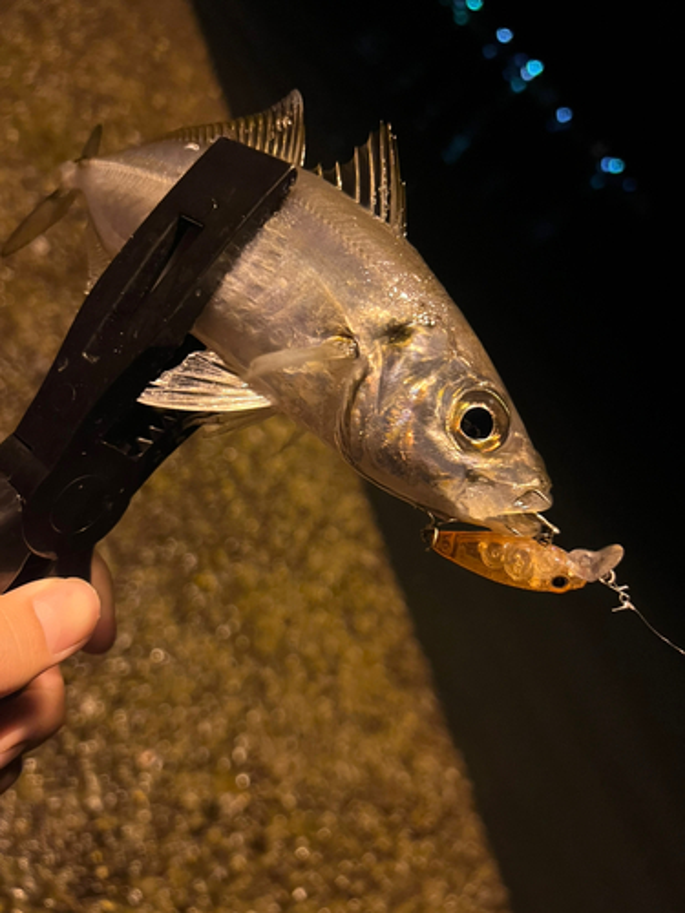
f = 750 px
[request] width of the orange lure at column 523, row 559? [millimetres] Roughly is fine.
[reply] 11 mm
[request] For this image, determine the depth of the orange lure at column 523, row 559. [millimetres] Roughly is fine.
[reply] 164 mm
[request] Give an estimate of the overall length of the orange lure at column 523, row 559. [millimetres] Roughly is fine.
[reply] 40 mm
